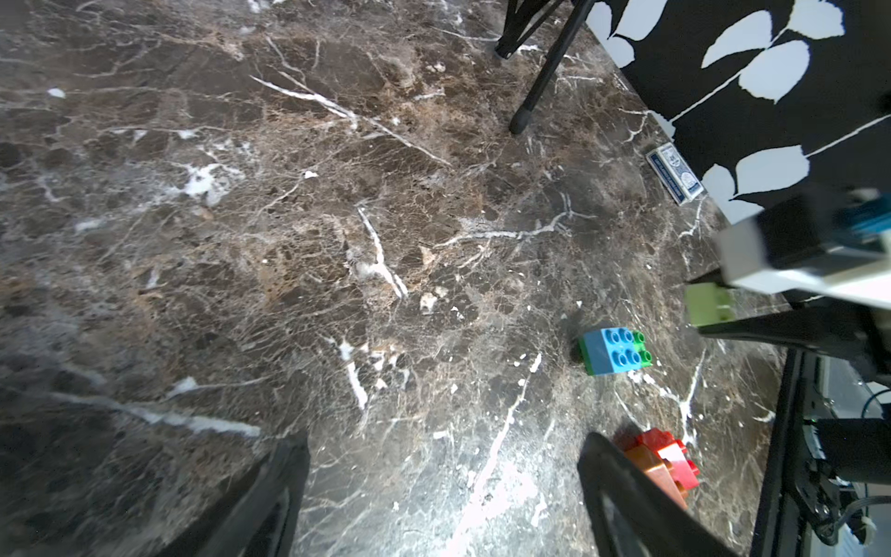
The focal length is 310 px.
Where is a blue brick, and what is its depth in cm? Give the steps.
Pixel: (610, 354)
Endpoints: (583, 355), (634, 346)
Size in pixels = sqrt((634 - 583)^2 + (355 - 346)^2) = 52 px
Physical size: about 4.0 cm
Depth = focal length * physical size / size in pixels = 310 * 4.0 / 52 = 23.8 cm
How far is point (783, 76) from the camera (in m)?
0.50
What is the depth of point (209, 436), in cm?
15.2
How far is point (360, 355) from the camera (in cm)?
19.7
